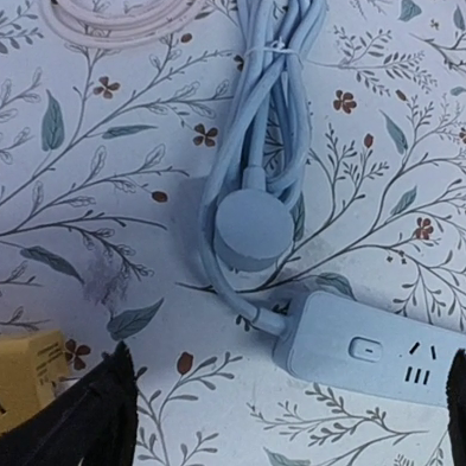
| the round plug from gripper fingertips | 9 cm |
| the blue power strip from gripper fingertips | 11 cm |
